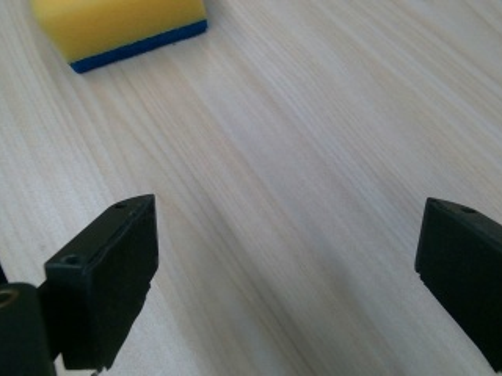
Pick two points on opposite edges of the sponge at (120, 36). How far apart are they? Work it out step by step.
True size ~ 6.1 cm
Opposite edges: (49, 36), (190, 36)
Apparent size = 190 - 49 = 141 px
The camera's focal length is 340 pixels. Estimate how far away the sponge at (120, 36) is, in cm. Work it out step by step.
Distance from the camera = focal length * true size / apparent size = 340 * 6.1 / 141 = 14.7 cm
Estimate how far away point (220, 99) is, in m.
0.16
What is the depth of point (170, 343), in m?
0.13
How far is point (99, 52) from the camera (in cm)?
15.5
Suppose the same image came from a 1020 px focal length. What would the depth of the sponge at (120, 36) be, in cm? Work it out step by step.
Distance from the camera = focal length * true size / apparent size = 1020 * 6.1 / 141 = 44.1 cm
